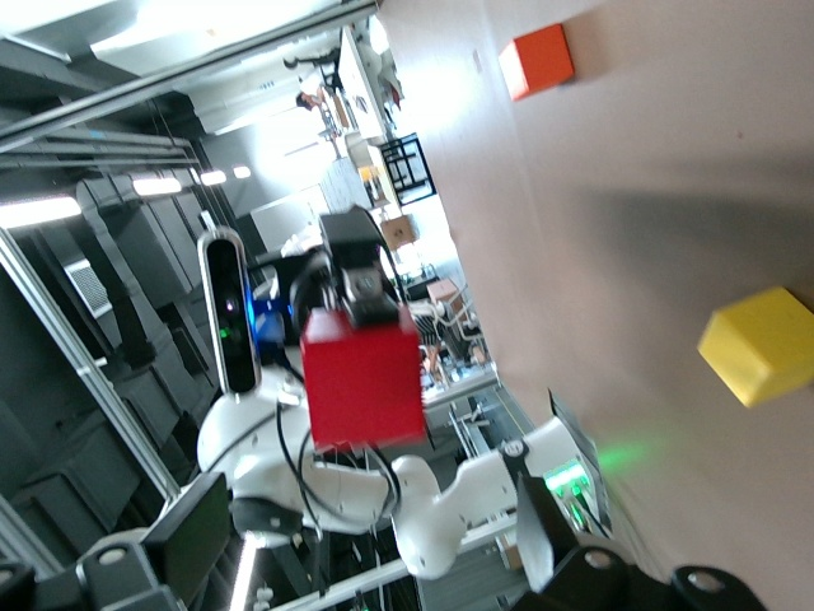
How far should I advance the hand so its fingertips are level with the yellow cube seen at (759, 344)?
approximately 13.0cm

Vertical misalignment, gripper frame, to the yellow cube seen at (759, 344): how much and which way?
up 2.3cm

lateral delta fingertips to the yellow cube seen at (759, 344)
right 22.2cm

